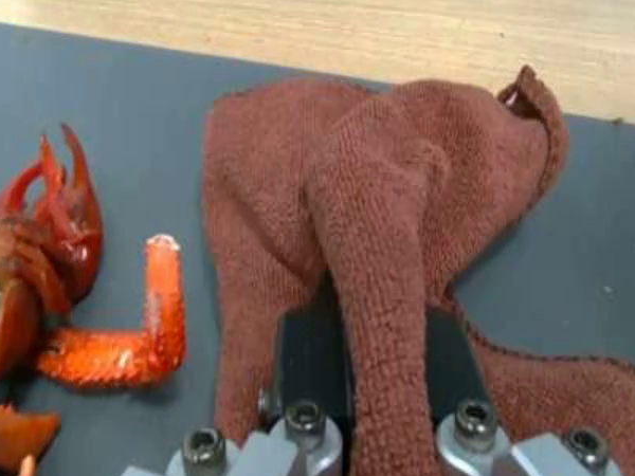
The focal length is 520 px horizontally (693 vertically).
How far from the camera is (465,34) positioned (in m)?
0.356

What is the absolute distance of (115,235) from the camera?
0.190 metres

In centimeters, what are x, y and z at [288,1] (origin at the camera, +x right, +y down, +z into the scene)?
(-2.2, -13.1, 39.1)

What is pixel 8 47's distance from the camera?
0.318 meters

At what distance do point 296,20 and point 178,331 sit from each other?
27.0cm

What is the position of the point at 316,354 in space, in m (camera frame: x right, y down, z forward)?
(0.000, 0.018, 0.107)

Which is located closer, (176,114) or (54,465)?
(54,465)

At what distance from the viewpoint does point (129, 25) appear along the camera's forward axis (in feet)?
1.153

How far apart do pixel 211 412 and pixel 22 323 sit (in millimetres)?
50

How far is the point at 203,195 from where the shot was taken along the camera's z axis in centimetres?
17.8

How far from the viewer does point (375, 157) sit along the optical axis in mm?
140

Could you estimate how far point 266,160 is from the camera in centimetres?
17.3

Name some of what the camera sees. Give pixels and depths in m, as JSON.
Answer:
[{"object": "towel", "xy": [385, 215], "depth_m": 0.123}]

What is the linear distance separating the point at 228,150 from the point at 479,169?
0.085 meters

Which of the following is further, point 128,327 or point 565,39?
point 565,39

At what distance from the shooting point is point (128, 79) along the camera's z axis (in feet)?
0.931

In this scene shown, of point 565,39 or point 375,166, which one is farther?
point 565,39

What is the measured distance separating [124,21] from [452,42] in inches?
8.69
